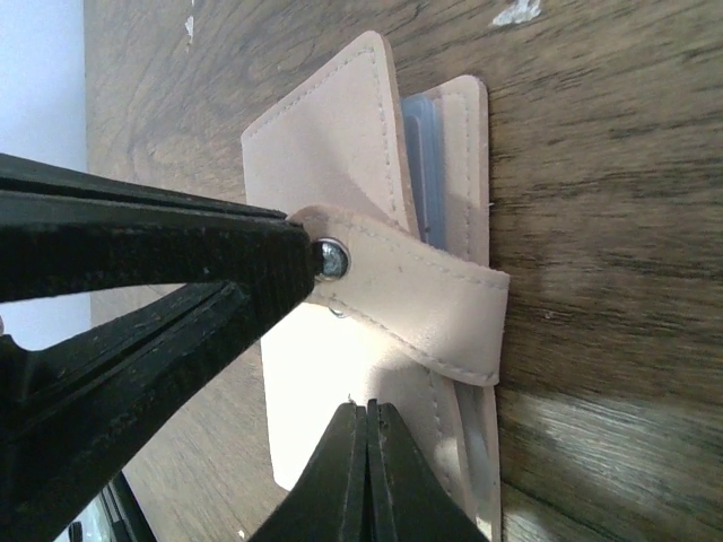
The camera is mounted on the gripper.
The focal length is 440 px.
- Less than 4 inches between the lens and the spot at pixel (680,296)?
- Yes.
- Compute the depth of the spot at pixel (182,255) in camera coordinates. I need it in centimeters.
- About 6.8 centimeters.
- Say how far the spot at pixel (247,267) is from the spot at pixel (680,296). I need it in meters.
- About 0.069 meters.
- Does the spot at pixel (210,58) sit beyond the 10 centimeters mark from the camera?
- Yes.
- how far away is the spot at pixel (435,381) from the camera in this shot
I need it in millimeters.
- About 84 millimeters.
